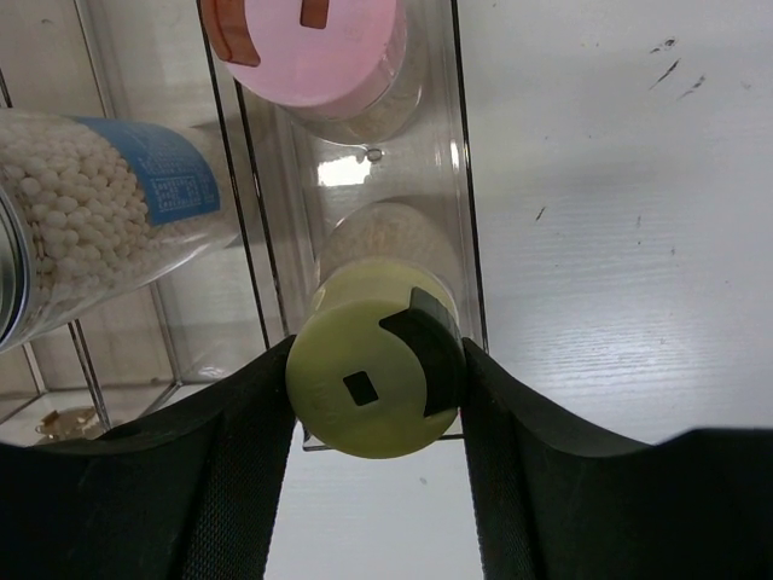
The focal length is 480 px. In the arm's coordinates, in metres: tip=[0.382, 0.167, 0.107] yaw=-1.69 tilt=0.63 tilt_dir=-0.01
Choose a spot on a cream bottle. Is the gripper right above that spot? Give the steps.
Cream bottle: pixel (362, 387)
Spot straight below the gripper: (378, 347)
Gap right in the picture: about 0.000 m
Gap up in the picture: about 0.003 m
Picture right, in the arm's axes = (cos(yaw), sin(yaw)) = (cos(-1.69), sin(-1.69)) = (-0.119, -0.993)
Picture up, in the arm's axes = (-sin(yaw), cos(yaw)) = (0.993, -0.119)
Move = gap right * picture right + gap up * picture up = 0.000 * (-0.119, -0.993) + 0.003 * (0.993, -0.119) = (0.003, 0.000) m
Goal = tip + move = (0.382, 0.167) + (0.003, 0.000) = (0.385, 0.167) m
Distance to move = sqrt(0.003^2 + 0.000^2) = 0.003 m
Lined up (within 0.02 m)? 0.003 < 0.02, so yes
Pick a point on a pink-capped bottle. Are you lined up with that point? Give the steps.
Pink-capped bottle: pixel (308, 48)
Spot straight below the gripper: (378, 347)
Gap right in the picture: about -0.014 m
Gap up in the picture: about 0.082 m
Picture right, in the arm's axes = (cos(yaw), sin(yaw)) = (cos(-1.69), sin(-1.69)) = (-0.119, -0.993)
Picture up, in the arm's axes = (-sin(yaw), cos(yaw)) = (0.993, -0.119)
Move = gap right * picture right + gap up * picture up = -0.014 * (-0.119, -0.993) + 0.082 * (0.993, -0.119) = (0.083, 0.004) m
Goal = tip + move = (0.382, 0.167) + (0.083, 0.004) = (0.465, 0.171) m
Distance to move = sqrt(0.083^2 + 0.004^2) = 0.083 m
Lined up (within 0.02 m)? 0.083 >= 0.02, so no
